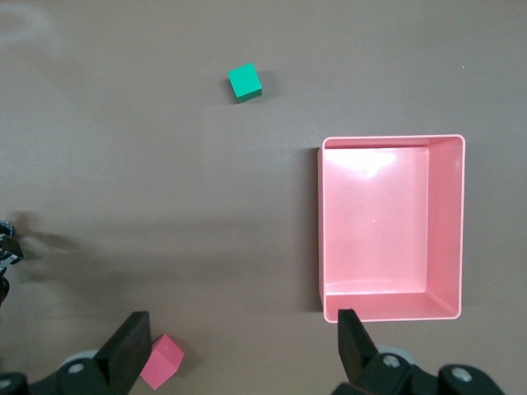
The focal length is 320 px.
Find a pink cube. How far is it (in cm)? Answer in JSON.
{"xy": [165, 358], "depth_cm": 60.2}
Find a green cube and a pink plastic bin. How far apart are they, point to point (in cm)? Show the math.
Green cube: pixel (245, 84), depth ≈ 57.8 cm
Pink plastic bin: pixel (390, 191), depth ≈ 63.7 cm
Difference across the image ≈ 34.6 cm
Depth difference = 63.7 - 57.8 = 5.9 cm
Distance = √(difference across the image² + depth difference²) = √(34.6² + 5.9²) = 35.1 cm
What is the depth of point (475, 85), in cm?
62.0
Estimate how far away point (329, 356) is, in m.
0.66
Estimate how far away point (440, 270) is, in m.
0.61
